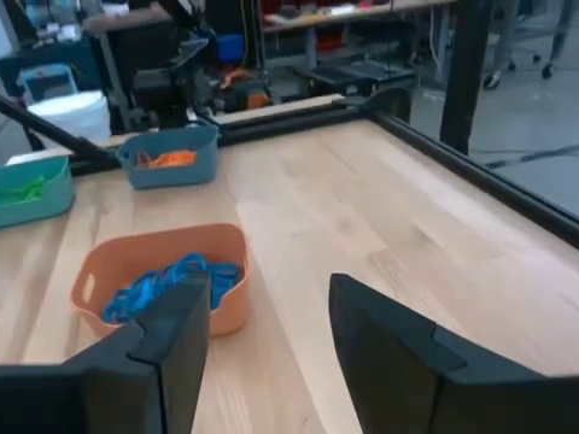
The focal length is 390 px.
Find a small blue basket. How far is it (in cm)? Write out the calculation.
Location: (196, 139)
Edge pixels: (120, 162), (217, 153)
Size in pixels = √((217 − 120)² + (162 − 153)²) = 97 px
Physical size ≈ 14.9 cm
Distance from the camera = focal length × physical size ÷ size in pixels = 390 × 14.9 ÷ 97 = 59.9 cm
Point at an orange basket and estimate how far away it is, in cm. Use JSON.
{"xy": [132, 254], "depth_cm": 39.9}
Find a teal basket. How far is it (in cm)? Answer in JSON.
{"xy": [22, 187], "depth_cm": 62.9}
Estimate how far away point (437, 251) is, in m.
0.399
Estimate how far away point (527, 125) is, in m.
2.491
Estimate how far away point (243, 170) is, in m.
0.625
